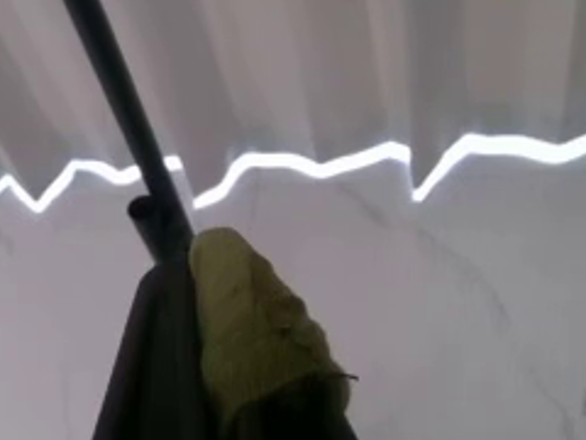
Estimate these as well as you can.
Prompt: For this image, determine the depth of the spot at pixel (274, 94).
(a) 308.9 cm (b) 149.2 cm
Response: (b)

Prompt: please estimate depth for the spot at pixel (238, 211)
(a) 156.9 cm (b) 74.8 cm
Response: (a)

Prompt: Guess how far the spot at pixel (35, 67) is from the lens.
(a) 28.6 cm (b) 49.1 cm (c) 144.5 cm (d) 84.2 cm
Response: (c)

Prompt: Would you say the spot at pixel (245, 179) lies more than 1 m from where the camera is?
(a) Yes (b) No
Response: (a)

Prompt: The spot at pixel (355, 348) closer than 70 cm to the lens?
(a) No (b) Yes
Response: (a)

